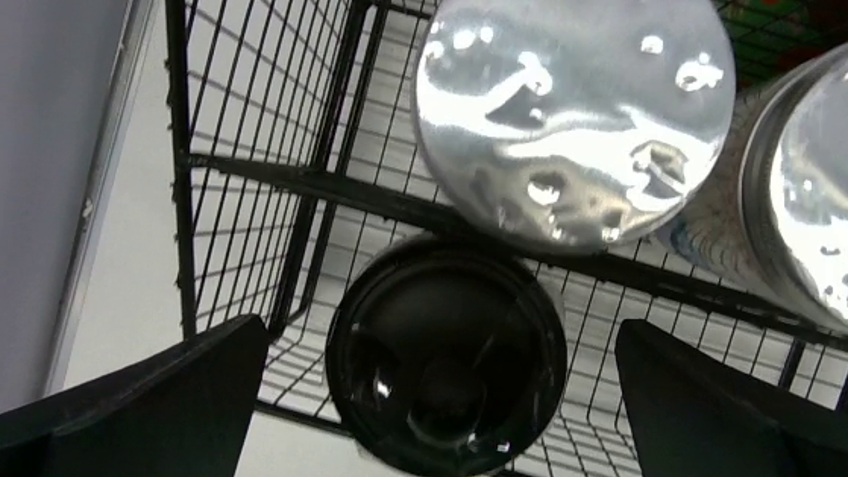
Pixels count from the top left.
Input: Could you tell me the width of the black-lidded jar, in inches? Digits only.
Output: 2.4
Input: Camera-wise, the silver lids or the black-lidded jar, which is closer?
Output: silver lids
